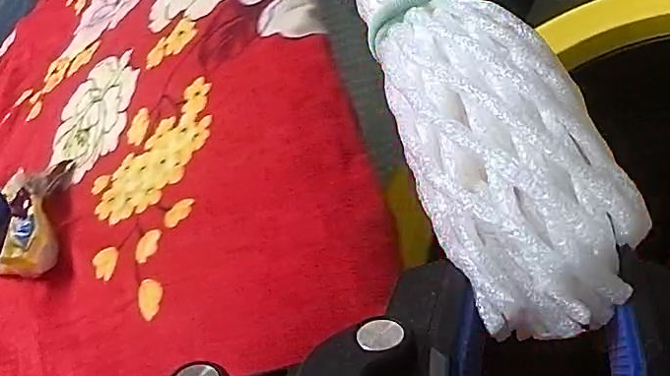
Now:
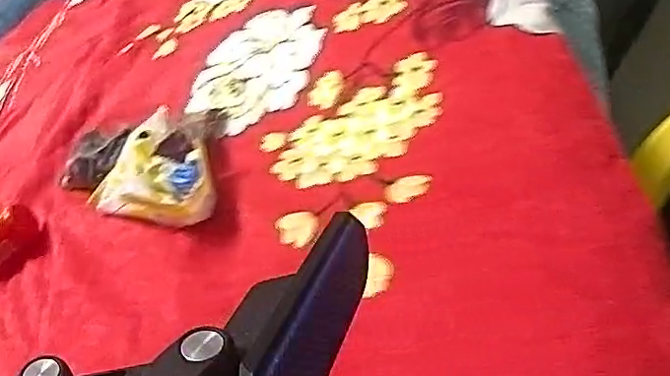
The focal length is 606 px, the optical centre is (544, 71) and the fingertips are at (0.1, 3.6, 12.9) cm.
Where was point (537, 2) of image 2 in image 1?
[303, 5]
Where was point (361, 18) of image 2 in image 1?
[164, 51]
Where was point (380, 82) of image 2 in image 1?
[173, 111]
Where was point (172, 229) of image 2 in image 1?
[32, 280]
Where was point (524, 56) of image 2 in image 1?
[282, 64]
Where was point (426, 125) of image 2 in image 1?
[199, 148]
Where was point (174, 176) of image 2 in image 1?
[20, 232]
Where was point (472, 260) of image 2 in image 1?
[217, 277]
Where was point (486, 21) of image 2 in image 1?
[256, 34]
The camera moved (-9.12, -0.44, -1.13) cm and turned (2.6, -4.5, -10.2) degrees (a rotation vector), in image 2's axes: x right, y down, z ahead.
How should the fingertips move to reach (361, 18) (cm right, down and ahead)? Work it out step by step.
Match in image 1: (164, 51)
Lens distortion: too large to triangulate
Estimated depth ~ 33.9 cm
Right of the camera ~ -10.6 cm
Down from the camera ~ -3.1 cm
Offset = (right, down, depth) - fingertips = (-10.6, -3.1, 33.9) - (0.1, 3.6, 12.9) = (-10.7, -6.7, 21.0) cm
Between the fingers? no
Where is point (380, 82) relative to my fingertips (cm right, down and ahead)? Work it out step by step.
Match in image 1: (173, 111)
Lens distortion: too large to triangulate
Estimated depth ~ 29.9 cm
Right of the camera ~ -8.3 cm
Down from the camera ~ 0.5 cm
Offset = (right, down, depth) - fingertips = (-8.3, 0.5, 29.9) - (0.1, 3.6, 12.9) = (-8.4, -3.1, 17.0) cm
Between the fingers? no
